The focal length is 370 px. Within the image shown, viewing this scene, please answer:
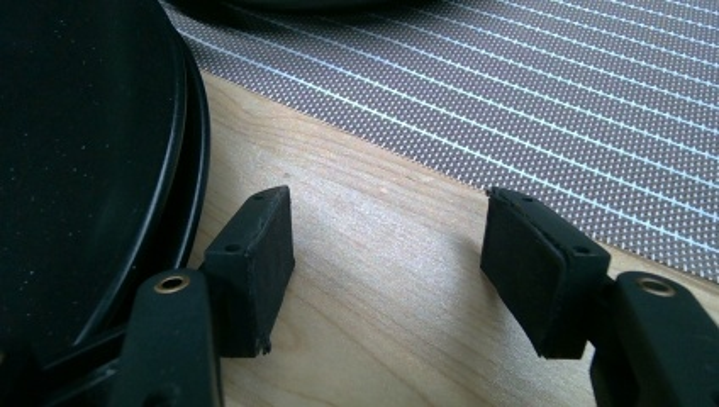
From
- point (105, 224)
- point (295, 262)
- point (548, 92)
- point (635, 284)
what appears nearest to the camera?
point (635, 284)

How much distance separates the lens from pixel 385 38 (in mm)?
155

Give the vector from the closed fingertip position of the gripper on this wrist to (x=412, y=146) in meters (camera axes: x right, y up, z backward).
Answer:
(0.010, 0.028, -0.015)

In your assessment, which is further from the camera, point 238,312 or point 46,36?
point 46,36

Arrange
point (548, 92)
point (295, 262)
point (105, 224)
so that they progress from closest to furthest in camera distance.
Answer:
point (105, 224) < point (295, 262) < point (548, 92)

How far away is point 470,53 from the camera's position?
0.15 m

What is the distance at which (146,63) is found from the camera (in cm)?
9.9

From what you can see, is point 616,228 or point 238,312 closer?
point 238,312

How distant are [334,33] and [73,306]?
0.13 meters

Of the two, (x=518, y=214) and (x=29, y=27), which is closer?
(x=518, y=214)

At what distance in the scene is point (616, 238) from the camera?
0.11 meters

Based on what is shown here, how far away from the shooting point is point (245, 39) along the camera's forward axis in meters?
0.15

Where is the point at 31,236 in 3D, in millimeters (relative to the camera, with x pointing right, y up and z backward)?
(-80, -8, -89)

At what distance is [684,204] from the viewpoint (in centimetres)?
11.6

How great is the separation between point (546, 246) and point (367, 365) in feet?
0.17

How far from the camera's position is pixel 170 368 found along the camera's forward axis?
0.157ft

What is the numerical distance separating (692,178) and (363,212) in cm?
11.0

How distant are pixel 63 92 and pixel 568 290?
143mm

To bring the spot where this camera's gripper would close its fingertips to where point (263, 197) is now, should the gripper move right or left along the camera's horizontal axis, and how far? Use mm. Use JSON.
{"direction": "left", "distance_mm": 31}

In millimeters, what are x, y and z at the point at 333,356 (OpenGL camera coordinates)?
(-6, -39, -94)

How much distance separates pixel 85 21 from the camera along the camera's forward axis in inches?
4.60

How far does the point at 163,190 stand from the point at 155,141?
0.02 m

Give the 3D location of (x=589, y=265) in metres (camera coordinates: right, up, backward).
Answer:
(0.041, -0.011, -0.065)

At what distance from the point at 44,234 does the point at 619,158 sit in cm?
17.2

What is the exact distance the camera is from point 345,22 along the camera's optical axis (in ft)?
0.53

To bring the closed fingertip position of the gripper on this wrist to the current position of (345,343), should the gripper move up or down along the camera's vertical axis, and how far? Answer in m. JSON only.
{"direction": "down", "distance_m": 0.028}

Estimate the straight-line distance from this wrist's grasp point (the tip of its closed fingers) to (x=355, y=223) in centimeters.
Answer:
1.0
